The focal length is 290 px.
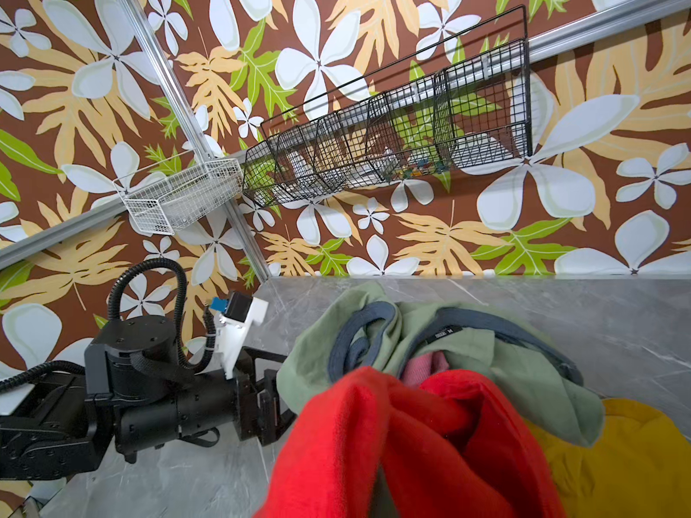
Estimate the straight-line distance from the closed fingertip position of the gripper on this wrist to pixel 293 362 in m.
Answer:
0.155

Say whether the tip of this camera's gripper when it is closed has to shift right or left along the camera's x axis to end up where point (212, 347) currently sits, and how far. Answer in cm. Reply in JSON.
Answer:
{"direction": "left", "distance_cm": 14.8}

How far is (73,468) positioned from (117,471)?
16.01 inches

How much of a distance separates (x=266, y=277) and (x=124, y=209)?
485 millimetres

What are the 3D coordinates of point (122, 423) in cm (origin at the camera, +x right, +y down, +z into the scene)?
(-21.1, 14.6, 26.6)

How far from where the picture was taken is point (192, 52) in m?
0.727

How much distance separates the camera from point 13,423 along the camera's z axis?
236 mm

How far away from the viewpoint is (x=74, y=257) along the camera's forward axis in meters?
0.621

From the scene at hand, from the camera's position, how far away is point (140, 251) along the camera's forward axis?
738mm

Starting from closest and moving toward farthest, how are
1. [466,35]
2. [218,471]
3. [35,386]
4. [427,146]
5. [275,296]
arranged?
[218,471] < [35,386] < [466,35] < [427,146] < [275,296]

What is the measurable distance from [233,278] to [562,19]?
96.7 cm

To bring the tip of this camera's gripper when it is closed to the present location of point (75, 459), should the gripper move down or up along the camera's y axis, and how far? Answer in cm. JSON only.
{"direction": "down", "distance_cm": 11.7}

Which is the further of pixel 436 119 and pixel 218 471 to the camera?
pixel 436 119

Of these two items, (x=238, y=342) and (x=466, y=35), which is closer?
(x=238, y=342)

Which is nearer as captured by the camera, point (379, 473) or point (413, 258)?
point (379, 473)

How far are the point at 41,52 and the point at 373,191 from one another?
76.6 centimetres

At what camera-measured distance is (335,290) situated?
0.819m

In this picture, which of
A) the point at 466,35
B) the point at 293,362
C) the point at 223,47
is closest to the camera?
the point at 293,362

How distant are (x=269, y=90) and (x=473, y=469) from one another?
30.49 inches

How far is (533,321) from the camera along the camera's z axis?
52.5 centimetres

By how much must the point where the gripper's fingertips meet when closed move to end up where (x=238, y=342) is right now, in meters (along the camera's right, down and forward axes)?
(-0.119, 0.041, 0.237)

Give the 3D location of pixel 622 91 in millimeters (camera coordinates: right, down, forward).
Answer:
(402, -230, 443)

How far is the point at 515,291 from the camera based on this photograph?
0.599 metres

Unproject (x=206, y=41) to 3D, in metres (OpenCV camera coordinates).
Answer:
(-0.342, -0.499, 0.692)

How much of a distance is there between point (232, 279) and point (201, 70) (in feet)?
1.910

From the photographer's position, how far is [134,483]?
507 mm

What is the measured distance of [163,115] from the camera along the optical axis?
795mm
